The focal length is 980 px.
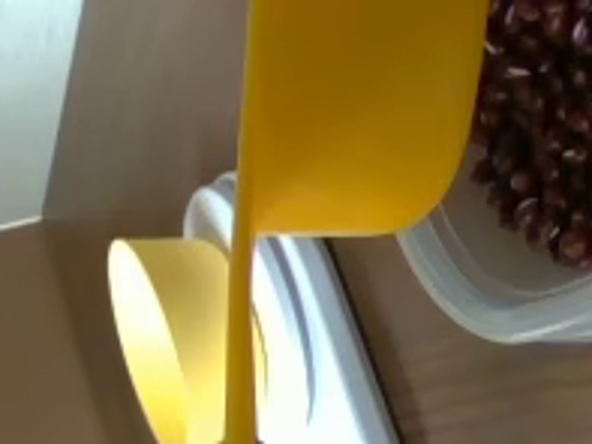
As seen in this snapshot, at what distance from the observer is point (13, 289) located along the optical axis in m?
1.278

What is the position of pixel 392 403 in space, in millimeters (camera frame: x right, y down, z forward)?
(43, 83, 448)

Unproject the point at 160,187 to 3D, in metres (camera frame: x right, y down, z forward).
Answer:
(-0.102, -0.026, 0.729)

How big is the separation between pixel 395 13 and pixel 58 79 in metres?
0.873

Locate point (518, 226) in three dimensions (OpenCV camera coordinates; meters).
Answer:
(0.053, 0.001, 0.235)

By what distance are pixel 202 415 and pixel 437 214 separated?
235 millimetres

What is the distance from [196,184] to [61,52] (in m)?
0.317

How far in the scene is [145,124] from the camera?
2.410ft

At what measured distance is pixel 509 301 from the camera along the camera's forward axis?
0.217 meters

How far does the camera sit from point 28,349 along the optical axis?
125.6 centimetres

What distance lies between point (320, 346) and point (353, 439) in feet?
0.145

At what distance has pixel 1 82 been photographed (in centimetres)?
91.2

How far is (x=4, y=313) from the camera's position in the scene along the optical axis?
1263 millimetres

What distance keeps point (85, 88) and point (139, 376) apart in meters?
0.420

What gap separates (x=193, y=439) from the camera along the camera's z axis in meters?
0.459

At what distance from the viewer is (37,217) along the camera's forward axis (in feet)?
4.263

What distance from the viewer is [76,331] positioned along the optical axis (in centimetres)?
123.4

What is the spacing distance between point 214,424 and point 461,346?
13.2 cm
